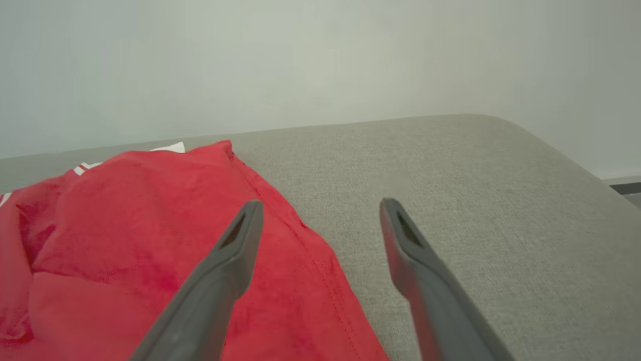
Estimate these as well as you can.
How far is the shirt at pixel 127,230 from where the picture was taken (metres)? 0.234 m.
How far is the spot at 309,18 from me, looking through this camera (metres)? 0.545 m.
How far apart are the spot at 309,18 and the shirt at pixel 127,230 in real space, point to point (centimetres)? 47.3 cm.
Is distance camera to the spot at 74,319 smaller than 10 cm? No.
